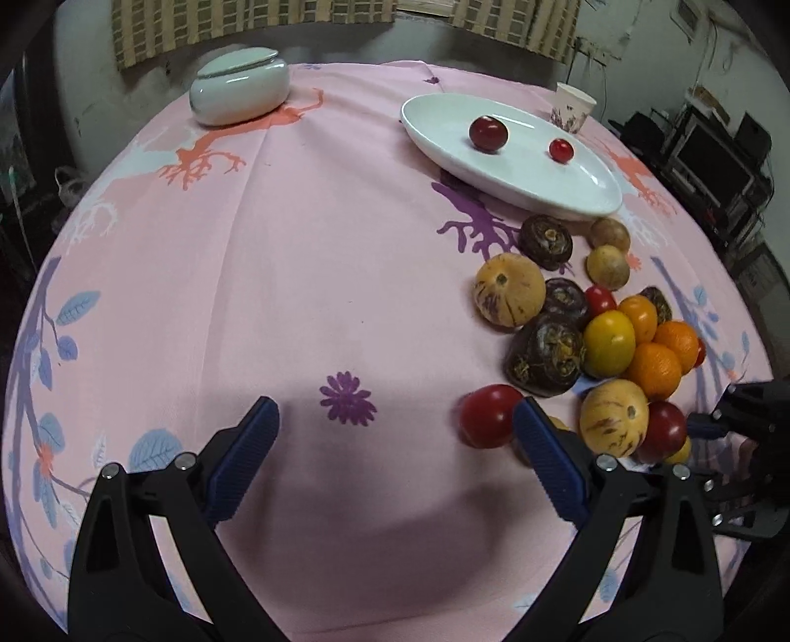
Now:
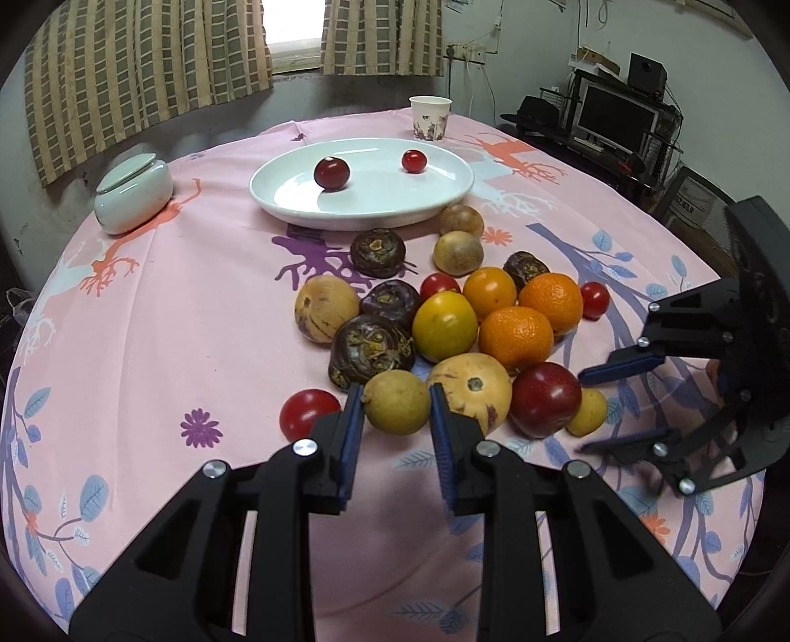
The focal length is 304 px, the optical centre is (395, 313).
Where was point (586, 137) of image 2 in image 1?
[680, 170]
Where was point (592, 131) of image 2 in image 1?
[689, 168]
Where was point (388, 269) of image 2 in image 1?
[557, 264]
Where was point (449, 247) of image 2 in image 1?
[609, 261]
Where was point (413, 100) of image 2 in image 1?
[561, 87]
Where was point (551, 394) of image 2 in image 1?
[669, 432]
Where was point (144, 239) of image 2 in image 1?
[251, 137]
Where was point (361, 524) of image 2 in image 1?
[510, 523]
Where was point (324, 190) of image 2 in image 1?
[477, 148]
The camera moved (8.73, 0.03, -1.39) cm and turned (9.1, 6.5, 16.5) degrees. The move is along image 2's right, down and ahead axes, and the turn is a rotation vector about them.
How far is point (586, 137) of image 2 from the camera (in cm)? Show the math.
Same point in image 1: (680, 170)
Lens distortion: too large to triangulate
Depth by eye ≈ 120.8 cm
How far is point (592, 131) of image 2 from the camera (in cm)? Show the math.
Same point in image 1: (689, 168)
Lens distortion: too large to triangulate
Depth by eye ≈ 113.0 cm
